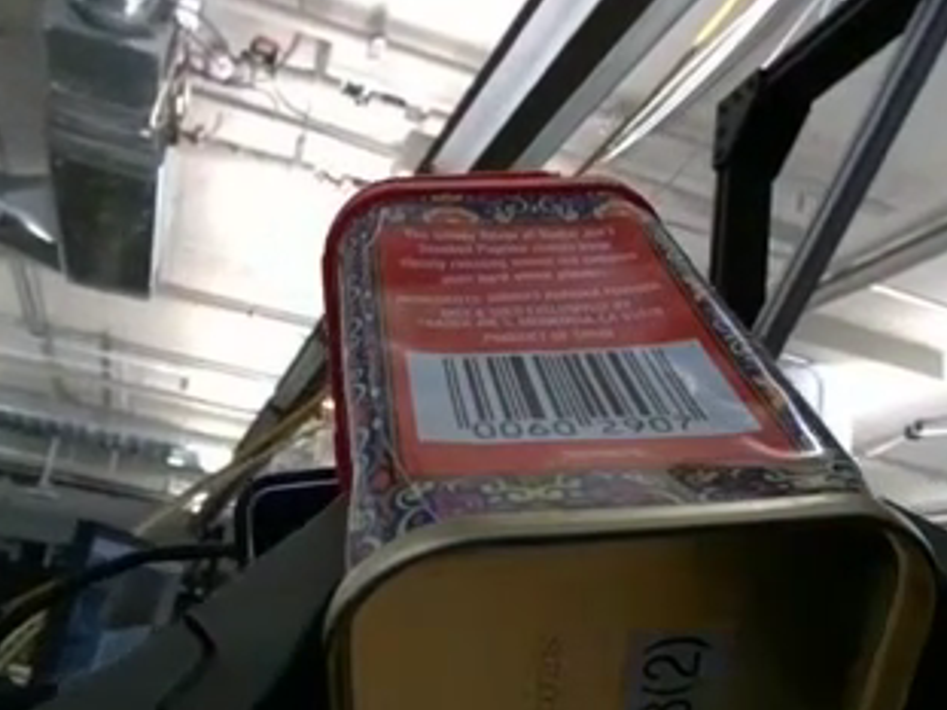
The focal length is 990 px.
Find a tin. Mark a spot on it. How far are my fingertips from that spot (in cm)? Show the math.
Where the fingertips would meet: pixel (596, 529), depth: about 11.0 cm
Tin: pixel (628, 617), depth: about 7.7 cm
Forward = object depth - fingertip depth = 7.7 - 11.0 = -3.3 cm
Right of the fingertips: about 0.0 cm
Down from the fingertips: about 0.1 cm
Total distance = sqrt(forward^2 + right^2 + down^2) = sqrt((-3.3)^2 + 0.0^2 + 0.1^2) = 3.3 cm
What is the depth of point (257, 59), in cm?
281.4
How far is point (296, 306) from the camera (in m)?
4.201
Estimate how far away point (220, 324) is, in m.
4.430
